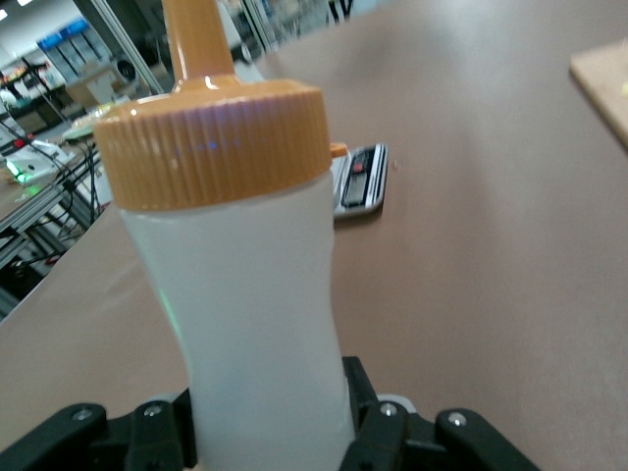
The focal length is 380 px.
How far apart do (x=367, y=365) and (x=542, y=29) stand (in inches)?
27.52

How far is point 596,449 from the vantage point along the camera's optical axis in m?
0.21

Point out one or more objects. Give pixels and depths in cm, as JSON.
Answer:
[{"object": "sauce bottle", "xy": [245, 295], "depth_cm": 8.5}]

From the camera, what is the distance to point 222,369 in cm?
9.4

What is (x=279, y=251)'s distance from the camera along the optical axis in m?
0.08

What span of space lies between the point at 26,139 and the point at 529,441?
5.555 ft

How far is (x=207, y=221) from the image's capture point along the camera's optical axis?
0.07 m

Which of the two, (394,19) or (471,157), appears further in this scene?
(394,19)

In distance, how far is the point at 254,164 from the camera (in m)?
0.07

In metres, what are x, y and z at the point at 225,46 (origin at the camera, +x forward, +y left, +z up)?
(0.086, 0.021, 0.044)

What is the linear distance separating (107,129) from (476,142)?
48.9cm

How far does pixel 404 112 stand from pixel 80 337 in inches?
23.07

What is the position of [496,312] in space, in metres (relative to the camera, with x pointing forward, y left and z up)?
(0.298, -0.141, -0.059)

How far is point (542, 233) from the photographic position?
0.34 metres

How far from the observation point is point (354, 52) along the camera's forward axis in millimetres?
1042

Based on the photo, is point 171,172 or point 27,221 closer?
point 171,172

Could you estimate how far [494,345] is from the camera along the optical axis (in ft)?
0.91

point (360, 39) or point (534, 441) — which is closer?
point (534, 441)
